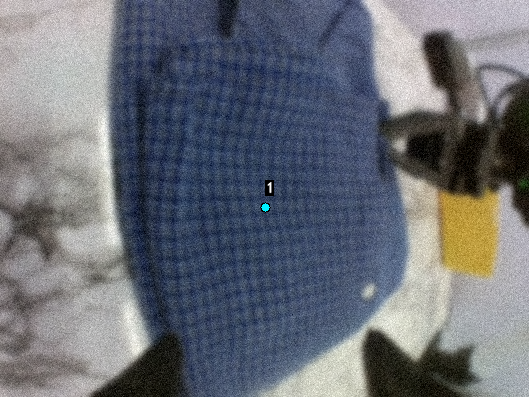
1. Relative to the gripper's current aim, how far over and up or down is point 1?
left by 0.00 m, then up by 0.02 m
